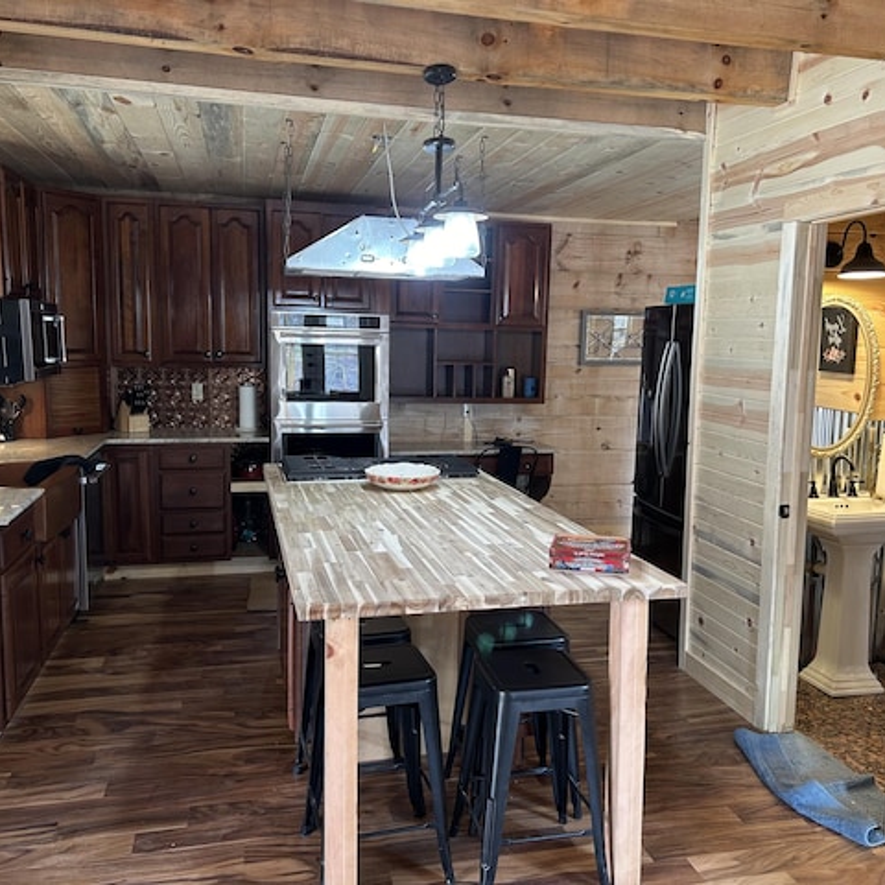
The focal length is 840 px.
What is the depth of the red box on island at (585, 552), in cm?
223.0
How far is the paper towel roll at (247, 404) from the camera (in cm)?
541.8
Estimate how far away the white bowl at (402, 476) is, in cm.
338.9
